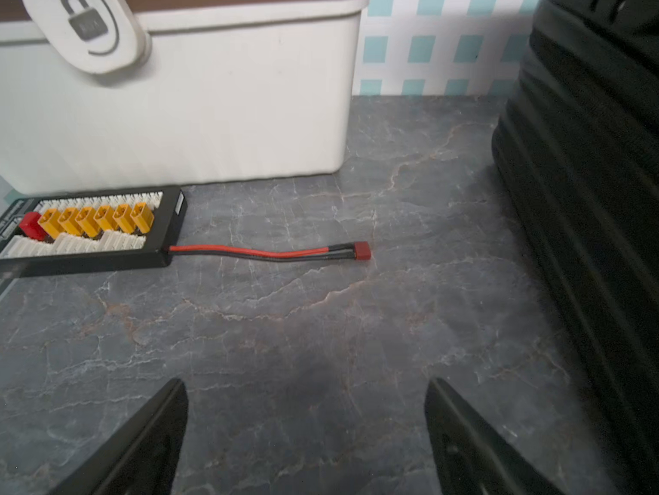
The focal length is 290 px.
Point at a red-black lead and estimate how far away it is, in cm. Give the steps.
Position in the image: (271, 253)
Opposite edges: (170, 253), (370, 251)
Apparent span = √((370 - 170)² + (253 - 251)²) = 200 px
Actual span ≈ 14.8 cm
Depth = focal length × actual span / apparent span = 290 × 14.8 / 200 = 21.5 cm
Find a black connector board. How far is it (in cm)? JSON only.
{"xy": [78, 232], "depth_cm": 22.0}
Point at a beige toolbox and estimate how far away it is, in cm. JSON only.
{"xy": [199, 116], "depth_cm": 21.6}
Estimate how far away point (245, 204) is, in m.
0.251
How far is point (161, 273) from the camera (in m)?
0.208
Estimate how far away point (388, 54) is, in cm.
38.8
